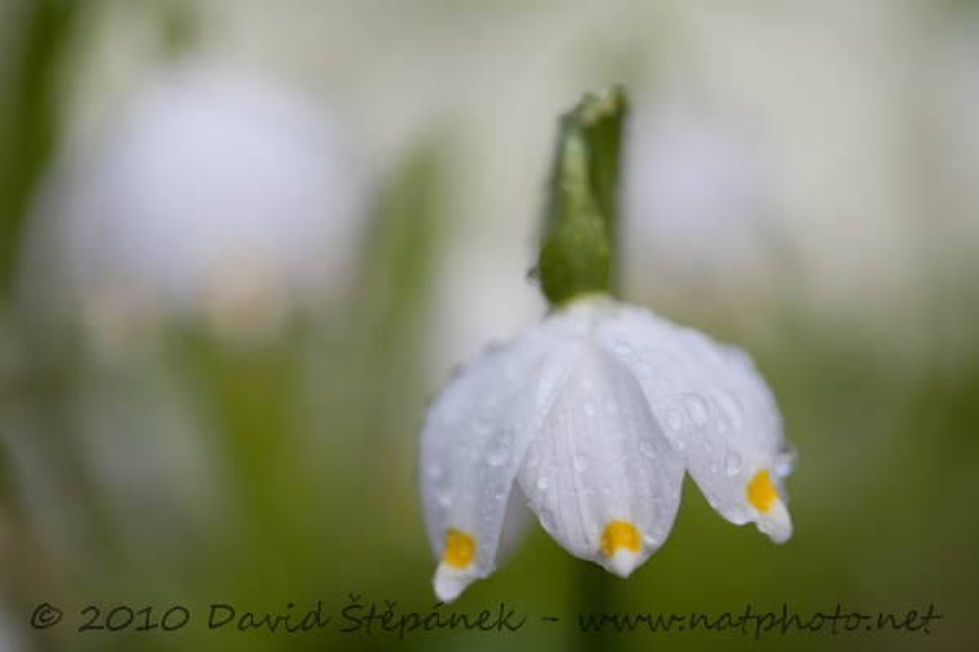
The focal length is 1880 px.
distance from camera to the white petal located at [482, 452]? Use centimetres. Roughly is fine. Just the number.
11
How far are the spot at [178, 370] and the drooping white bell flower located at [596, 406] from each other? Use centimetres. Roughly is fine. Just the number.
6
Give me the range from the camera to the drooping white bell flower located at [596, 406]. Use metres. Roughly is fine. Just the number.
0.11
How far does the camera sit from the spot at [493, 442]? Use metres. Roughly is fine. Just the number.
0.11
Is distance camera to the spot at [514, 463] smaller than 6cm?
no
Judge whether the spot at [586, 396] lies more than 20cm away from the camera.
no
